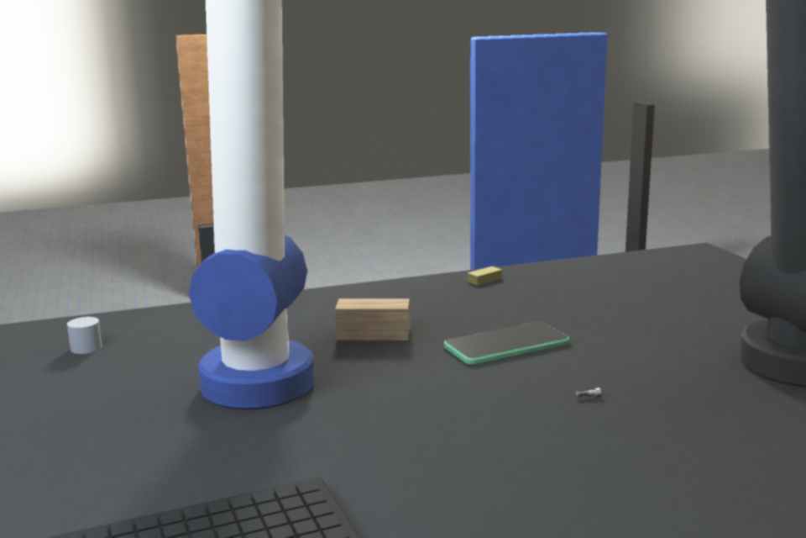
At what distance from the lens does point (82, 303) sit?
11.760 feet

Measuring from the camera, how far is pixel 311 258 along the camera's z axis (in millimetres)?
4131

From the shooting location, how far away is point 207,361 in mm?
981

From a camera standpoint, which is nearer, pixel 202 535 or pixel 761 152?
pixel 202 535

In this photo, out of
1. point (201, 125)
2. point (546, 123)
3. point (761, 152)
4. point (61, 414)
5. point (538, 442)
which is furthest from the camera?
point (761, 152)

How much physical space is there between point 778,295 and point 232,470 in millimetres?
602

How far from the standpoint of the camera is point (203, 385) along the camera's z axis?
962 millimetres

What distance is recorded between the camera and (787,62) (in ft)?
2.896

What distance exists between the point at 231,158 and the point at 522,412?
0.390 metres

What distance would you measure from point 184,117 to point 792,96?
109.14 inches

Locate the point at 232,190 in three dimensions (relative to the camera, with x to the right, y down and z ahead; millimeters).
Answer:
(-170, -78, 898)

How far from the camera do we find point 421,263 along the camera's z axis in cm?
402.1

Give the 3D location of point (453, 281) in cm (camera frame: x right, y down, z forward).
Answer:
(7.6, 1.8, 134.5)

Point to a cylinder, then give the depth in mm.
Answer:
[84, 334], 1094 mm

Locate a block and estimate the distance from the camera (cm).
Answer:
(373, 319), 111.7 cm

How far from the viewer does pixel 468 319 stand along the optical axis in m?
1.190

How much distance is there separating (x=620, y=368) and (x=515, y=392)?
0.140 m

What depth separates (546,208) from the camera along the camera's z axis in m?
2.528
